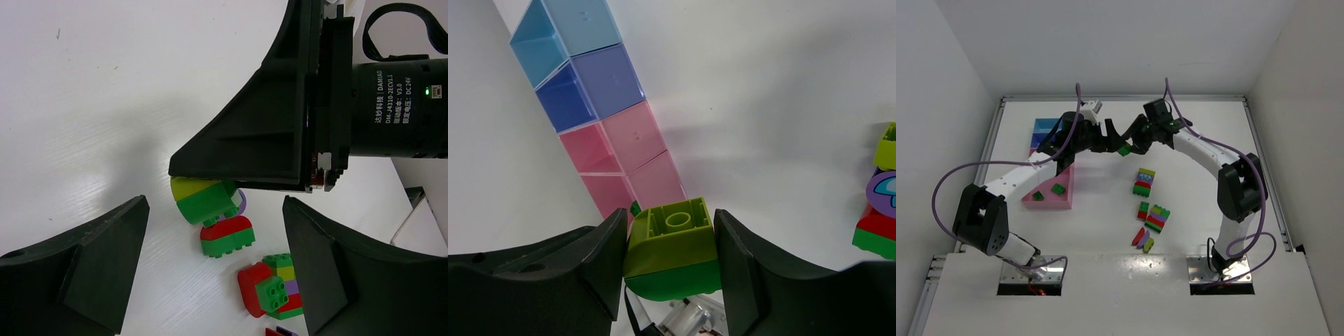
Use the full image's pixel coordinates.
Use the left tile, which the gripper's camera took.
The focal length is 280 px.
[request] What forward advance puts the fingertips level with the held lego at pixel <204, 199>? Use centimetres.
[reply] around 1.2cm
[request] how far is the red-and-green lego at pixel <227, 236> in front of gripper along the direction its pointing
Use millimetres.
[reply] around 72mm
